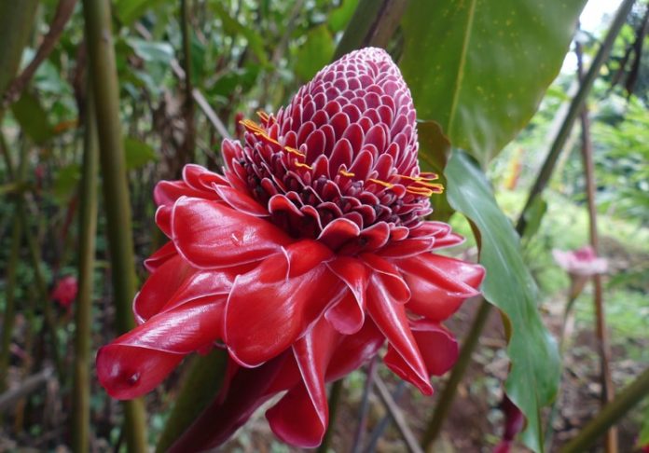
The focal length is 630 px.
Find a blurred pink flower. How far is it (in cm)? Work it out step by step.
Location: (580, 261)
Endpoints: (552, 254), (607, 267)
Apparent span = √((607 - 552)² + (267 - 254)²) = 57 px
Actual span ≈ 12.0 cm
Distance from the camera = focal length × actual span / apparent span = 630 × 12.0 / 57 = 132.6 cm
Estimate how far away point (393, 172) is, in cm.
48.6
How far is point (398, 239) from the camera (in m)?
0.466
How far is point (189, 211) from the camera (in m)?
0.431
